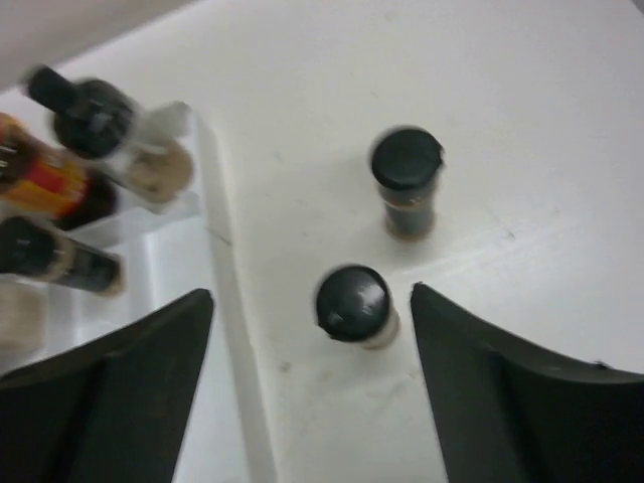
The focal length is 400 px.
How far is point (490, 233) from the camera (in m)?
0.303
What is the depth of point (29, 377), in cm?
6.9
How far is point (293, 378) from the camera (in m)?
0.304
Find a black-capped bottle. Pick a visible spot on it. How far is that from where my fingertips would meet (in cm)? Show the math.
Where the fingertips would meet: pixel (310, 296), depth: about 14.9 cm
Black-capped bottle: pixel (356, 312), depth: about 19.4 cm
Ahead = object depth - fingertip depth = 19.4 - 14.9 = 4.5 cm
Right of the fingertips: about 2.1 cm
Down from the fingertips: about 1.4 cm
Total distance = sqrt(ahead^2 + right^2 + down^2) = sqrt(4.5^2 + 2.1^2 + 1.4^2) = 5.2 cm
